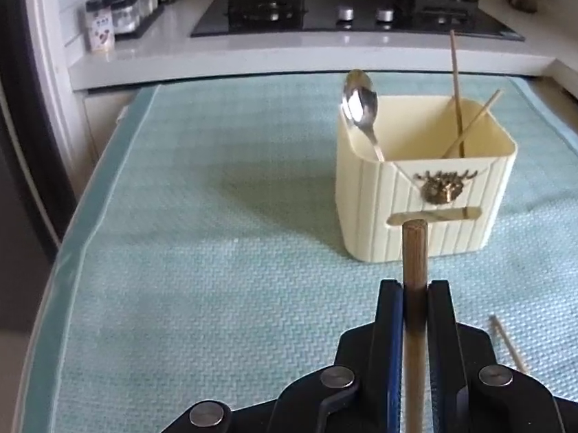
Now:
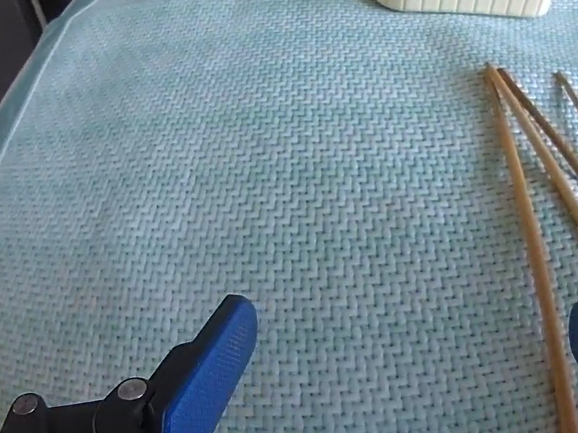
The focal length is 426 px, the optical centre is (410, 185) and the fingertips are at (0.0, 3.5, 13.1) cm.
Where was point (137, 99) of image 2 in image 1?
[172, 353]
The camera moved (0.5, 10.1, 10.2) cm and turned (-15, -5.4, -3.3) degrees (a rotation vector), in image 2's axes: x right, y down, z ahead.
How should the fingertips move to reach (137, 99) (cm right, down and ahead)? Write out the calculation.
Match in image 1: (172, 353)
Lens distortion: too large to triangulate
Estimated depth ≈ 22.8 cm
Right of the camera ≈ -17.5 cm
Down from the camera ≈ -5.5 cm
Offset = (right, down, depth) - fingertips = (-17.5, -5.5, 22.8) - (0.0, 3.5, 13.1) = (-17.5, -9.0, 9.7) cm
If I closed now, would that point be between the fingertips? no
